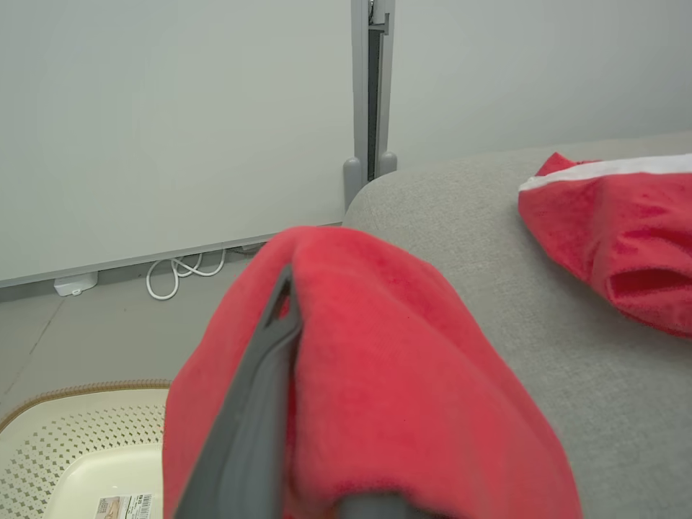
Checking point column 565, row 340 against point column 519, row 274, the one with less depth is point column 565, row 340.
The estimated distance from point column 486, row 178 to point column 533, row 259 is 6.0 inches.
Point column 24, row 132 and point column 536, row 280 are 32.5 inches apart.
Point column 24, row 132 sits 22.6 inches from the camera.
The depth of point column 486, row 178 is 16.8 inches.
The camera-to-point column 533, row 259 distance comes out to 12.1 inches.
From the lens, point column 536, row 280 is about 11.4 inches away.
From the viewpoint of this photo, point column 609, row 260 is 7.9 inches away.
